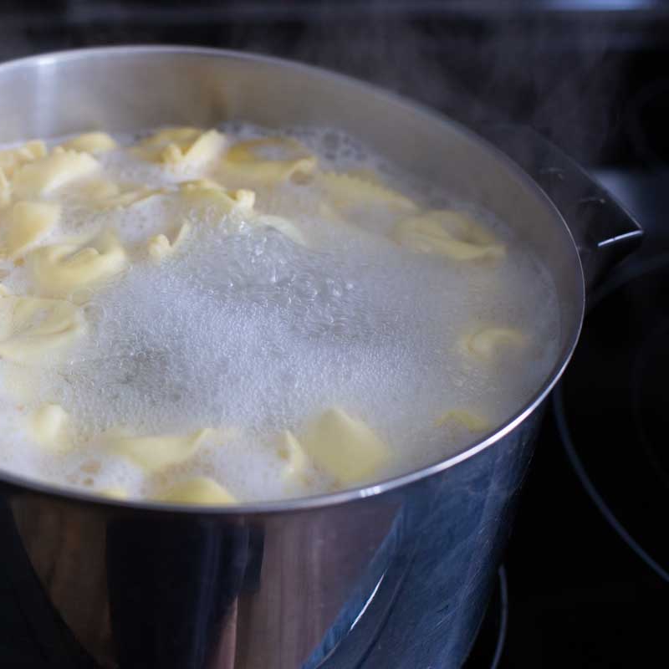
**Question:** Tell me the distance between the camera and the yellow pasta seen at (156, 447). Answer in a sentence.
**Answer:** The yellow pasta seen at (156, 447) sits 46.3 cm from the camera.

**Question:** What is the depth value of the pot rim seen at (147, 503)? Answer in a sentence.
**Answer:** The distance from the camera to the pot rim seen at (147, 503) is 38.9 cm.

**Question:** Tell me how far into the scene the pot handle seen at (572, 197) sits, measured from the camera. Answer in a sentence.
**Answer:** From the lens, the pot handle seen at (572, 197) is about 53.1 cm away.

**Question:** Quick sanity check: the spot at (175, 201) more than 100 cm out from the camera? Write 1 for yes and 0 for no.
**Answer:** 0

**Question:** Looking at this photo, what's the depth of the spot at (130, 227)? Answer in a sentence.
**Answer:** In camera coordinates, the spot at (130, 227) has a depth of 55.8 cm.

**Question:** Estimate how far from the lens the spot at (134, 389) is. Answer in a sentence.
**Answer:** The spot at (134, 389) sits 48.9 cm from the camera.

**Question:** The spot at (567, 181) — depth? Answer in a sentence.
**Answer:** The scene depth at the spot at (567, 181) is 53.4 cm.

